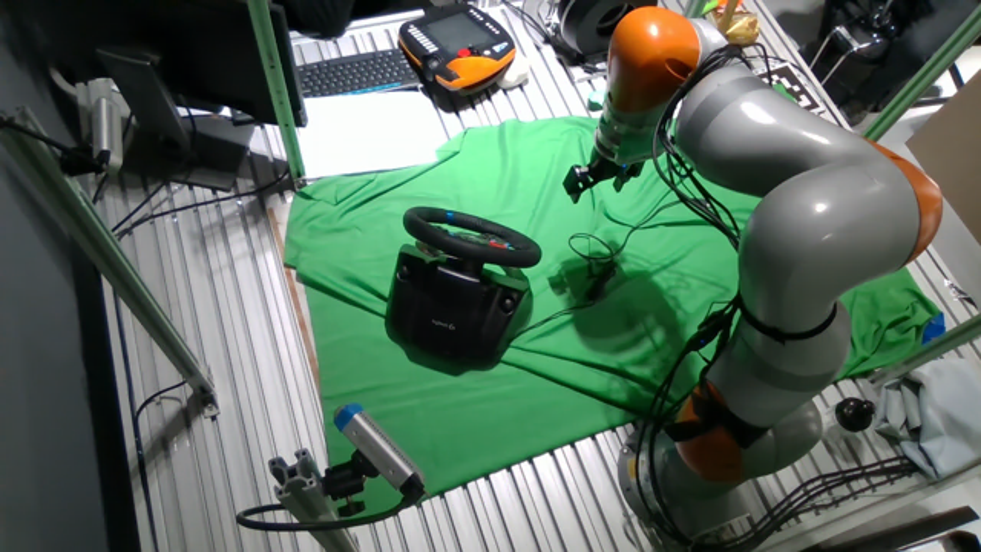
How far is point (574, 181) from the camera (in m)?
1.251
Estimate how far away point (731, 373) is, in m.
0.912
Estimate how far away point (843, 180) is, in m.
0.723
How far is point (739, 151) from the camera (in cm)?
82.7
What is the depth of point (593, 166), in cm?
123.3
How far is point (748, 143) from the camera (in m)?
0.821
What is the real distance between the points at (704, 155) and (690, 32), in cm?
21.9
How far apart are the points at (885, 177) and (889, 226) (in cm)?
5.4
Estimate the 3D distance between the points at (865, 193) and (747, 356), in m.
0.259
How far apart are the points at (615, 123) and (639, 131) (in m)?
0.041
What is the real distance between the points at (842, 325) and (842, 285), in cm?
10.0
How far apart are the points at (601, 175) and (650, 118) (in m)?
0.202
